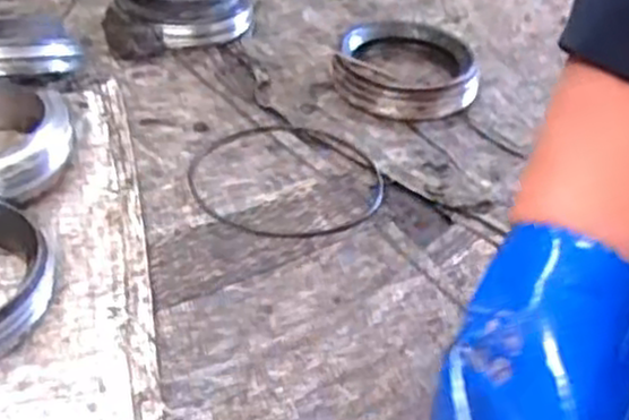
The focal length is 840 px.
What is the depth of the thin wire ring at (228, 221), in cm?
75.3
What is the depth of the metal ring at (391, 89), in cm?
91.3
